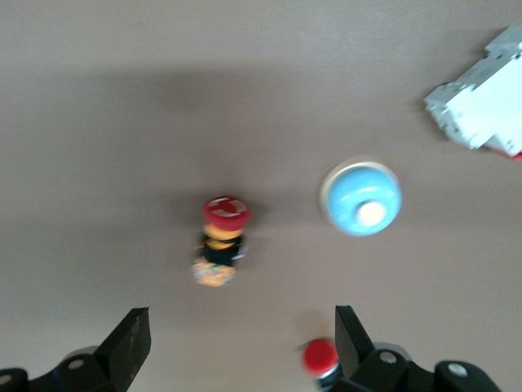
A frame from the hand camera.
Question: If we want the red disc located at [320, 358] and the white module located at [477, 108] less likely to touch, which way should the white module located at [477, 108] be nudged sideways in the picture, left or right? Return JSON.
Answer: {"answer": "right"}

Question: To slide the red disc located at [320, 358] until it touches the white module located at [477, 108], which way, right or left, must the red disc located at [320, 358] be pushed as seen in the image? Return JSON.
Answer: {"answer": "right"}

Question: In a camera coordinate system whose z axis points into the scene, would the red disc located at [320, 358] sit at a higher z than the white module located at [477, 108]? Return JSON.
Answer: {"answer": "yes"}

